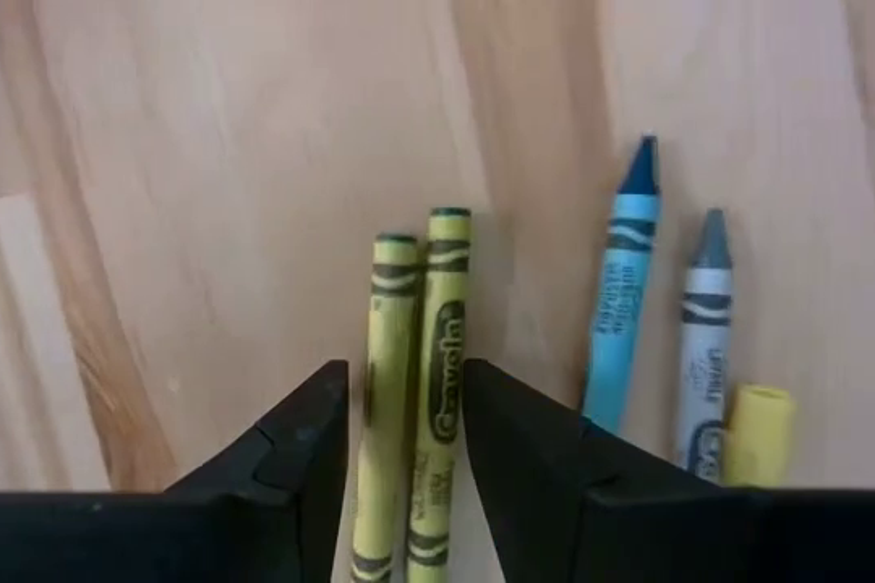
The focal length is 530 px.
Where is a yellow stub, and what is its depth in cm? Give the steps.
Position in the image: (755, 436)
Opposite edges: (727, 433), (791, 440)
Span in the image = √((791 − 727)² + (440 − 433)²) = 64 px
True span ≈ 1.3 cm
Distance = focal length × true span / span in the image = 530 × 1.3 / 64 = 10.8 cm
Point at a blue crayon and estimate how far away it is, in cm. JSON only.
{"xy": [623, 292], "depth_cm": 10.5}
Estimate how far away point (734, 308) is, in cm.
11.3
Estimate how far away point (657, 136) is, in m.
0.111
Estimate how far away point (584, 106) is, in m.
0.110
